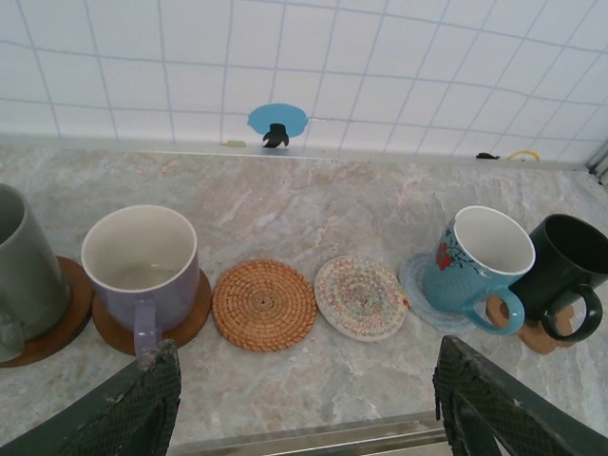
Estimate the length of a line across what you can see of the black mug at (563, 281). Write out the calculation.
True size ≈ 12.8 cm
Endpoints: (545, 333), (584, 223)
Apparent size = √((584 − 545)² + (333 − 223)²) = 117 px
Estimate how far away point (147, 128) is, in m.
0.539
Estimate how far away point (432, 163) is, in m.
0.606
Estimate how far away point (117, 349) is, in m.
0.329
